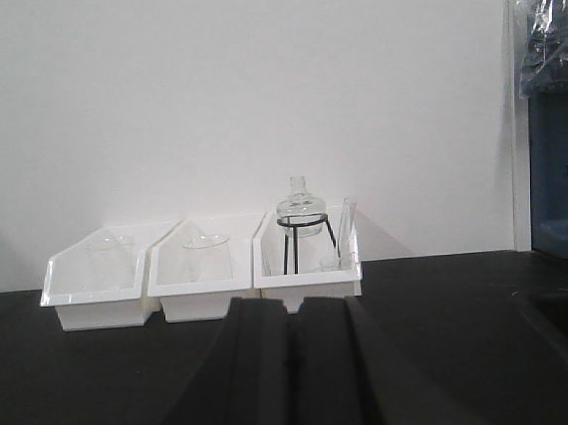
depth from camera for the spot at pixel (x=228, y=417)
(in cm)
7.5 cm
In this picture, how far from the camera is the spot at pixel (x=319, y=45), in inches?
32.7 in
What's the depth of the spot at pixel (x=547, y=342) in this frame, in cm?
56.9 cm
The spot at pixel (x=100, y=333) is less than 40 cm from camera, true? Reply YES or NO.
NO
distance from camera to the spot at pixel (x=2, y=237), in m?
0.964 m
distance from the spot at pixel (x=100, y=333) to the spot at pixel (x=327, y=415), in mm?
734 mm
